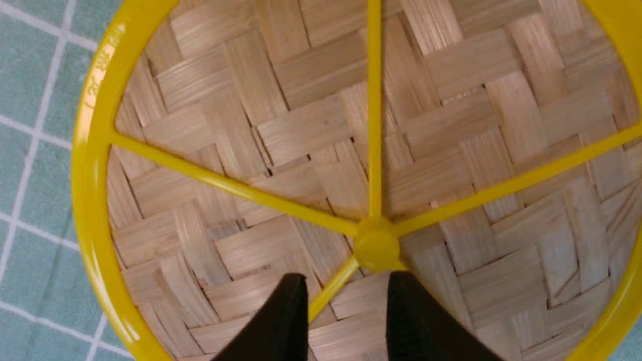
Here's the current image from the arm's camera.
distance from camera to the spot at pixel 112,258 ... 17.4 cm.
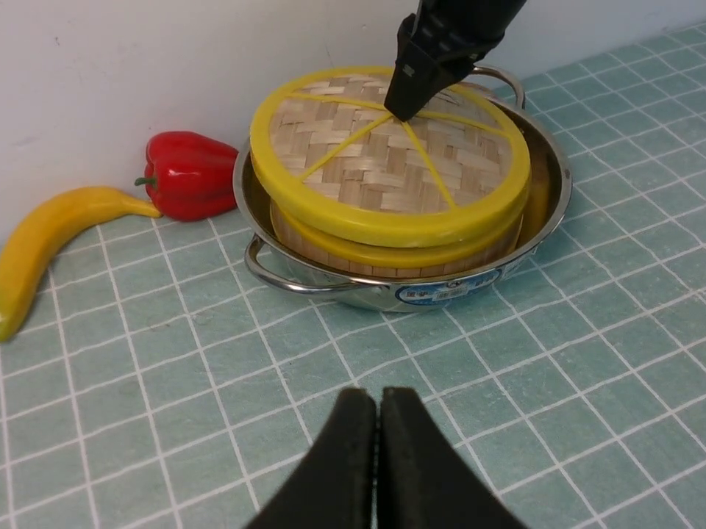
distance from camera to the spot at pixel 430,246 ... 46.9 cm.
